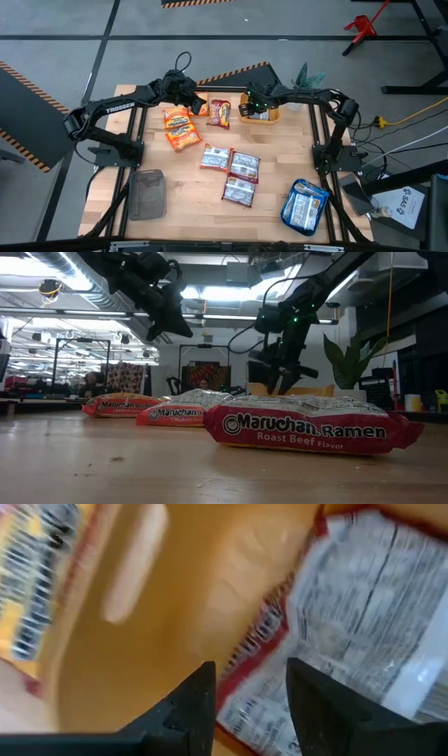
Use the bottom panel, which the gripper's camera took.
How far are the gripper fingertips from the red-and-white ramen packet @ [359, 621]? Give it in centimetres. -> ~6.7 cm
